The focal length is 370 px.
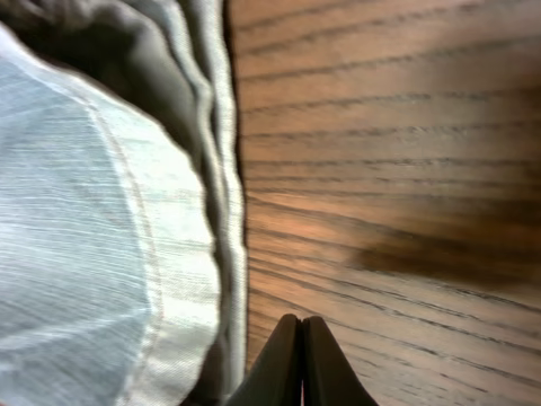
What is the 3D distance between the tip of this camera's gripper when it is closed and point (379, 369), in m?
0.041

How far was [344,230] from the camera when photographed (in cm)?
10.9

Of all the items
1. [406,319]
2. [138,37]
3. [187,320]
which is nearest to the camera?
[406,319]

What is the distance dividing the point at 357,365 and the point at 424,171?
0.229 feet

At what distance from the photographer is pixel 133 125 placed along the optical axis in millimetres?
145

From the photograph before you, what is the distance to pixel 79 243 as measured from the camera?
0.185 meters

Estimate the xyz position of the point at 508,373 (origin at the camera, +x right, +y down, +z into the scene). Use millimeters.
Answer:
(66, 48, 96)

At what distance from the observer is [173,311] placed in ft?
0.545

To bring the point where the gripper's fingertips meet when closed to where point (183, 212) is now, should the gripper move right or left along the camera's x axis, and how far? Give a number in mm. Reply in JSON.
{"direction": "left", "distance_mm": 41}

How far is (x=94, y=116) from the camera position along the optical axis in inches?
6.27

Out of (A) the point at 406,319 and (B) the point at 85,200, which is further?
(B) the point at 85,200

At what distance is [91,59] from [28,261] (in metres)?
0.122

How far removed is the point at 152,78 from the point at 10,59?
0.275ft

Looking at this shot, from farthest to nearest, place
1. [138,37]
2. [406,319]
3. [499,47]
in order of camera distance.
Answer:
[138,37] → [406,319] → [499,47]

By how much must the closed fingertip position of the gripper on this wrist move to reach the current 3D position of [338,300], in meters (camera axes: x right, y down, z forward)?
(0.014, -0.003, 0.023)

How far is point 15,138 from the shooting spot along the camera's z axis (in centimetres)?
18.5

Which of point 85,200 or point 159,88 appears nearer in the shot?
point 159,88

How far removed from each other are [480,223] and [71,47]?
0.162 metres

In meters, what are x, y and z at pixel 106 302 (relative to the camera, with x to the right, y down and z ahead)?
(-0.081, 0.050, 0.189)

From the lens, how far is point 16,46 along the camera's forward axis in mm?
161

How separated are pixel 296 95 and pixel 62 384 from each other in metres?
0.212

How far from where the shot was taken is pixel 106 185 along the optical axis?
16.6 centimetres

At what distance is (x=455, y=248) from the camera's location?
0.094 metres

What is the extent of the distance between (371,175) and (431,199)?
17 mm

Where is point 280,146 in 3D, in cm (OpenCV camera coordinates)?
(0.3, -1.7, 11.2)

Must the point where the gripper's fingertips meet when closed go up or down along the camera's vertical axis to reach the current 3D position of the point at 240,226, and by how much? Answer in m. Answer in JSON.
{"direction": "up", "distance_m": 0.026}
